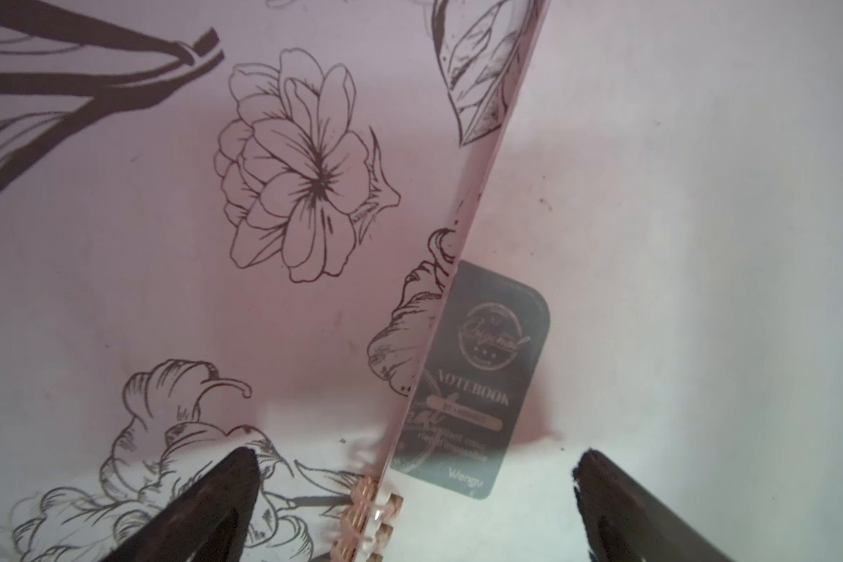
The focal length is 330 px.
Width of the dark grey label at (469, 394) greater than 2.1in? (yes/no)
No.
